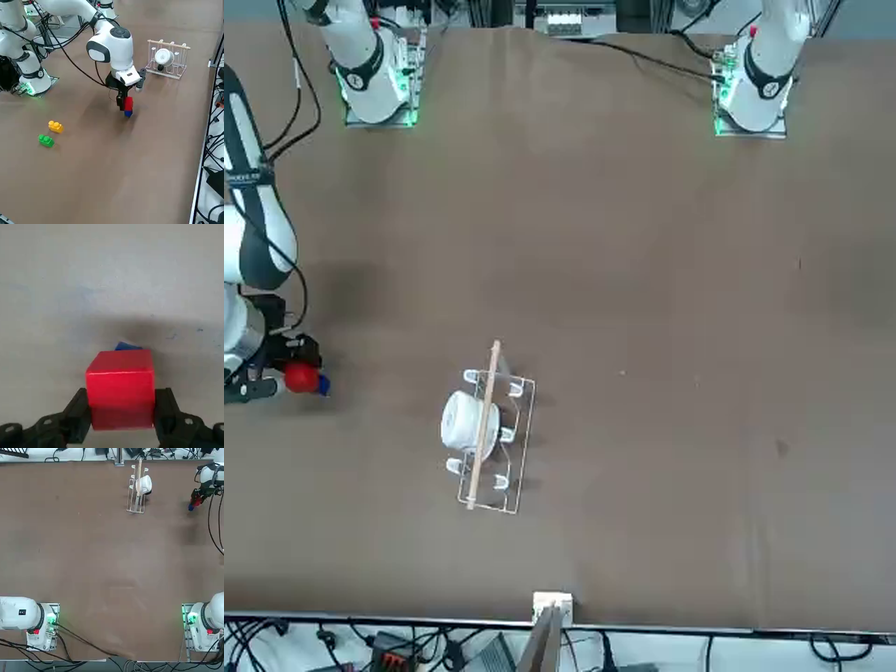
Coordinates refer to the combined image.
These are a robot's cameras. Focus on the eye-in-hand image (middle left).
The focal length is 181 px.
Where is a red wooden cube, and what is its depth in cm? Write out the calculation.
Position in the image: (120, 387)
Endpoints: (87, 391), (154, 387)
Apparent span = sqrt((154 - 87)^2 + (391 - 387)^2) = 67 px
Physical span: about 4.4 cm
Distance from the camera = focal length * physical span / apparent span = 181 * 4.4 / 67 = 11.9 cm
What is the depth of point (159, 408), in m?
0.111
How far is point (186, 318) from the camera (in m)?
0.224
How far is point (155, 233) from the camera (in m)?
0.208
